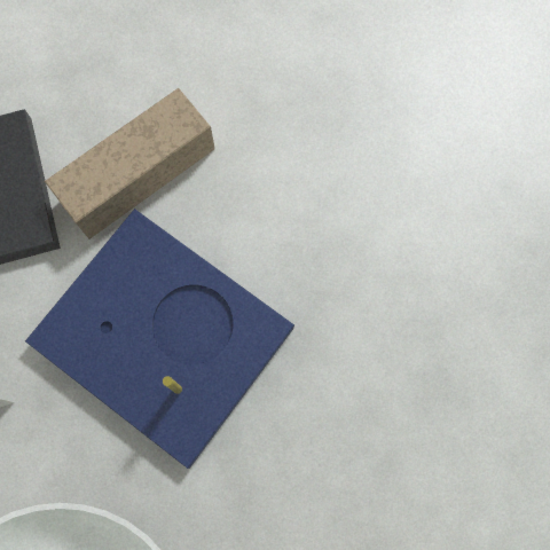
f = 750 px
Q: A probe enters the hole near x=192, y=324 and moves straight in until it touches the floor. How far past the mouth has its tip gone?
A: 4 millimeters
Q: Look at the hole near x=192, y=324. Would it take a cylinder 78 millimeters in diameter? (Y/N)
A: N
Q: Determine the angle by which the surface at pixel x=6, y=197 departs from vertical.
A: 90 deg
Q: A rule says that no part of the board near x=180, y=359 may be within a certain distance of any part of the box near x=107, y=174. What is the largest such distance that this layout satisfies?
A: 5 millimeters
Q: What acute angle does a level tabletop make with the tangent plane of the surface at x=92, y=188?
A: 0 deg
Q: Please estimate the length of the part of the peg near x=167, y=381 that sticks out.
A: 45 millimeters
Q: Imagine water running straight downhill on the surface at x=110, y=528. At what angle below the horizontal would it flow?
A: 55 deg
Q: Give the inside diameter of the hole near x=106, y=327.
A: 7 millimeters
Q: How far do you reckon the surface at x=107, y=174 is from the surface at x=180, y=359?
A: 118 millimeters
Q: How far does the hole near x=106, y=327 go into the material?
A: 3 millimeters
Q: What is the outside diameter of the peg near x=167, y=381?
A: 5 millimeters
